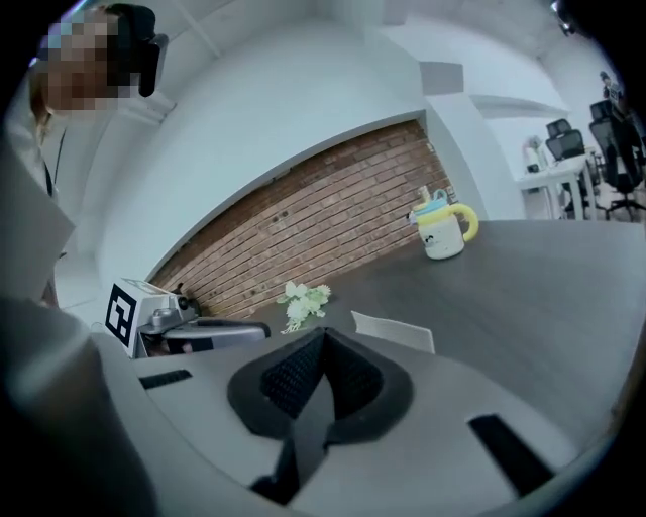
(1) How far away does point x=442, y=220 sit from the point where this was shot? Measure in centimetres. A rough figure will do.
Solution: That's 34 cm.
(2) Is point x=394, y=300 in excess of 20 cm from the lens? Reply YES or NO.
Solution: YES
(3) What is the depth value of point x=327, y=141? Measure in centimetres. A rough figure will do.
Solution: It's about 70 cm away.
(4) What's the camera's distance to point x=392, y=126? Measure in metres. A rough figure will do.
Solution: The depth is 0.74 m.
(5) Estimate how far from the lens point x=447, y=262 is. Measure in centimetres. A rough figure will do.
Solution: Its depth is about 35 cm.
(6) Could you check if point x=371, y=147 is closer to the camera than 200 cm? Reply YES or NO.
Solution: YES
